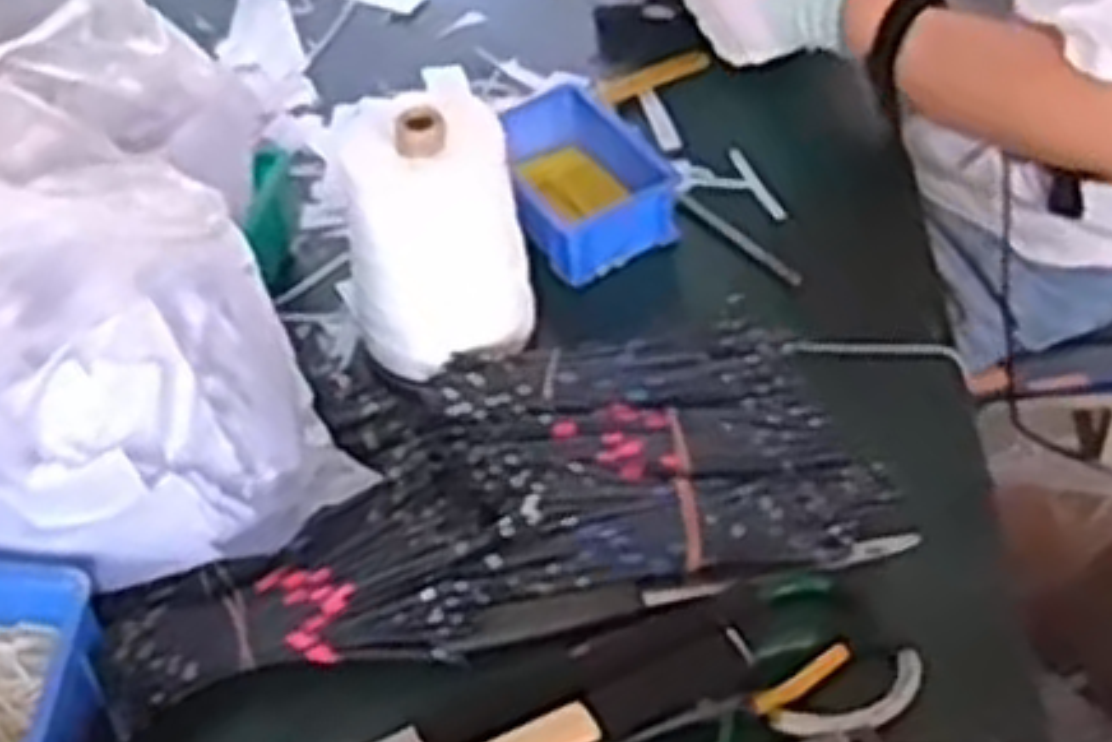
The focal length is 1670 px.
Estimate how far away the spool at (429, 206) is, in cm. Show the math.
Endpoints: (427, 72), (483, 354)
True size ≈ 17.9 cm
Size in the image = √((483 − 427)² + (354 − 72)²) = 288 px
Depth = focal length × true size ÷ size in the image = 1670 × 17.9 ÷ 288 = 103.8 cm
